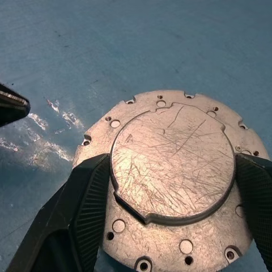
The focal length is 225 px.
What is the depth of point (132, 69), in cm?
20.1
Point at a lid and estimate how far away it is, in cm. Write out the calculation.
Position in the image: (172, 164)
Edges: (113, 175), (233, 153)
Size in the image = √((233 − 113)² + (175 − 153)²) = 122 px
True size ≈ 5.4 cm
Depth = focal length × true size ÷ size in the image = 225 × 5.4 ÷ 122 = 10.0 cm
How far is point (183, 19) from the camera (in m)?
0.253
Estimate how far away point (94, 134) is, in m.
0.114
